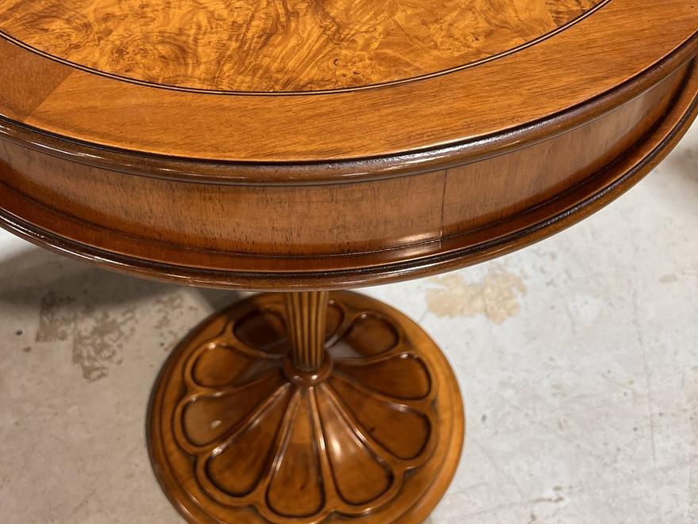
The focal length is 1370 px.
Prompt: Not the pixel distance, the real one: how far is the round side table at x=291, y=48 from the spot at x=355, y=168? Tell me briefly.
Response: roughly 11.7 cm

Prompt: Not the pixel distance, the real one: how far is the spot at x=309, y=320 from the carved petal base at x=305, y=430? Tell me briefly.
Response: roughly 13.3 cm

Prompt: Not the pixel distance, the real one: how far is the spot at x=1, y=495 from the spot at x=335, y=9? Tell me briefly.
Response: roughly 62.1 cm

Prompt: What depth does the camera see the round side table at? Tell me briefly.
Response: Roughly 92.3 cm from the viewpoint.

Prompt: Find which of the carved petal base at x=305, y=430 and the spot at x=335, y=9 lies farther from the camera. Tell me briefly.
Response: The carved petal base at x=305, y=430, by depth.

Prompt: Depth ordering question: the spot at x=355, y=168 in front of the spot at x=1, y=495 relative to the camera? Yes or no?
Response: yes

